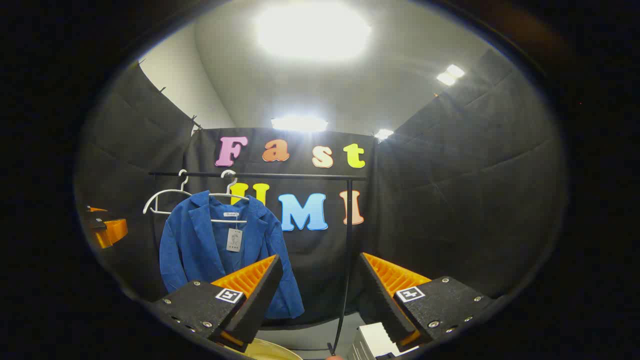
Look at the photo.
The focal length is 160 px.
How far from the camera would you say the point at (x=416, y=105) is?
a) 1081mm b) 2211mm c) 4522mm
b
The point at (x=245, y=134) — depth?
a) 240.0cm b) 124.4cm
b
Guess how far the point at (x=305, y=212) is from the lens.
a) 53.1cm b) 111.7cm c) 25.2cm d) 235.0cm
b
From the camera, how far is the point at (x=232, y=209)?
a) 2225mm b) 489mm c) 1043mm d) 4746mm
b
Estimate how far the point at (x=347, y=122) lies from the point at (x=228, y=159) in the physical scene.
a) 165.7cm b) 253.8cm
b
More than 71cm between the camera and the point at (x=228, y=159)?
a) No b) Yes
b
